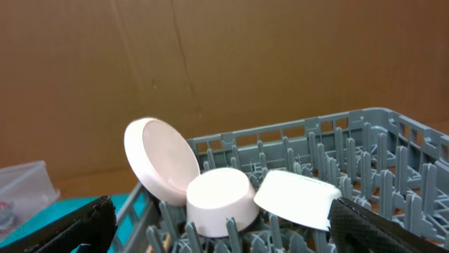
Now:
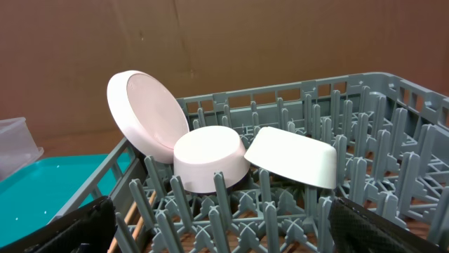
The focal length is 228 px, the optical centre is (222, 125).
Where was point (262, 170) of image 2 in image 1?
[271, 215]
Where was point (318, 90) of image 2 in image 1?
[321, 126]
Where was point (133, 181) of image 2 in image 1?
[150, 228]
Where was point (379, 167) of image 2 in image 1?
[386, 206]
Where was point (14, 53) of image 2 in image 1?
[39, 102]
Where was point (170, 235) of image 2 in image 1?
out of view
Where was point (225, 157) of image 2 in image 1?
[236, 201]
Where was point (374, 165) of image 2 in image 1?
[381, 203]
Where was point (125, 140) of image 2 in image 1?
[141, 186]
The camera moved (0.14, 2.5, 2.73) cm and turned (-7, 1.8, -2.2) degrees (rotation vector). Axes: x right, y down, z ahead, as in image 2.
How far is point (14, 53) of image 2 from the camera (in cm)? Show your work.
In image 1: (39, 102)
Lens distortion: small
With the camera's turn undone = (39, 102) rotated by (7, -1.8, 2.2) degrees = (24, 65)
Disparity in y = 65 - 53 = 12 px
Pixels from centre = 65 - 125 = -60 px
Depth = (focal length · move down - pixels from centre · move ahead) / disparity = (228 · 2.5 - (-60) · 2.73) / 12 = (570 - (-163.8)) / 12 = 733.8 / 12 = 61.1 cm
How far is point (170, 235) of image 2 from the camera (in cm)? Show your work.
In image 1: out of view, so can't triangulate
Depth by eye ≈ 23.1 cm
